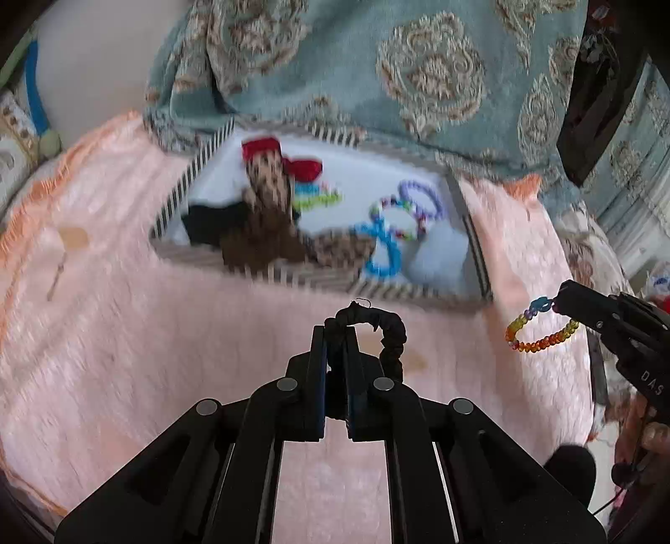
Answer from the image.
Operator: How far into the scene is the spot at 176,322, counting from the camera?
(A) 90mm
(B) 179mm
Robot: (B)
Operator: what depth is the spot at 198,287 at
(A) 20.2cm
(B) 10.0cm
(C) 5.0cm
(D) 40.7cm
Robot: (A)
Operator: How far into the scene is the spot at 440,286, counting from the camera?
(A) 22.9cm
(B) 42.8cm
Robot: (A)
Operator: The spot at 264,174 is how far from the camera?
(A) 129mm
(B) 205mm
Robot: (B)
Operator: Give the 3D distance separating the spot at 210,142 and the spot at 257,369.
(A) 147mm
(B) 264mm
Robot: (B)
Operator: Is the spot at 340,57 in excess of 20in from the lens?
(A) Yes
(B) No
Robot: (B)
